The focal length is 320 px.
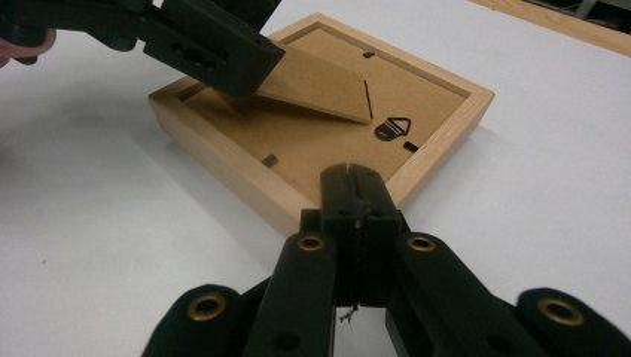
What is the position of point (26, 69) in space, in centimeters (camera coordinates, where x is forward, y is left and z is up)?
(21.0, 18.8, 7.1)

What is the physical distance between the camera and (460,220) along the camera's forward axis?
14.8 cm

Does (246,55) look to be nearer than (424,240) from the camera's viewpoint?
No

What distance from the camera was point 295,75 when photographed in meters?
0.142

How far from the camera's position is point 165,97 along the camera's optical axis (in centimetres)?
14.9

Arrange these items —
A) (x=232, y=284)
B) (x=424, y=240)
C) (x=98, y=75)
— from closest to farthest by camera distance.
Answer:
(x=424, y=240), (x=232, y=284), (x=98, y=75)

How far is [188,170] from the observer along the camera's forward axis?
0.162 metres

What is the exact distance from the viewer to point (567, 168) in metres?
0.170

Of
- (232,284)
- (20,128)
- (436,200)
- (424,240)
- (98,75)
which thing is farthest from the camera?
(98,75)

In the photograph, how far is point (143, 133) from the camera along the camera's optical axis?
0.580ft

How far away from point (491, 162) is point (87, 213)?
200mm

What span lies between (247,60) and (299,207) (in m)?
0.051

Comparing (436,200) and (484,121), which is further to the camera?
(484,121)

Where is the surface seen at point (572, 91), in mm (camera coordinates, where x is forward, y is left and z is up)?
(213, -171, 58)

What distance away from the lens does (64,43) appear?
0.755 ft

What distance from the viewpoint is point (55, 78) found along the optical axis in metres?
0.206

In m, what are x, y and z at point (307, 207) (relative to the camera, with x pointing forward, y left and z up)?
(0.101, 0.002, -0.009)

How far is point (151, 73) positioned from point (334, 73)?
131mm

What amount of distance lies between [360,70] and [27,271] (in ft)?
0.572

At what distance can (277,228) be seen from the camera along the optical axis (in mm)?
132

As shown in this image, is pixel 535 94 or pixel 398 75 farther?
pixel 535 94

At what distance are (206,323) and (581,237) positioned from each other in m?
0.166

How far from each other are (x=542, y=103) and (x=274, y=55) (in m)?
0.185
